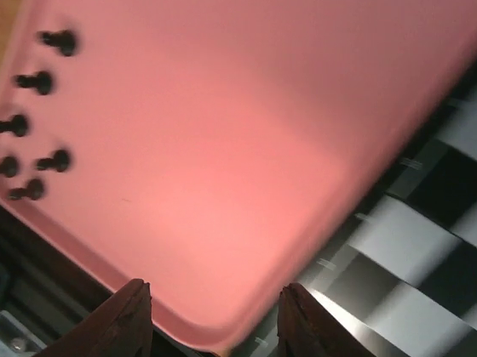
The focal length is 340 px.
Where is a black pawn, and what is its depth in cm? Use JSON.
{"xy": [40, 81], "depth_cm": 21.1}
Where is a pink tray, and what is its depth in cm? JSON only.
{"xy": [227, 112], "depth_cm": 18.9}
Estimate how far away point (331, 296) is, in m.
0.178
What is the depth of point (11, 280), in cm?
26.6
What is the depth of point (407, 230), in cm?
16.1
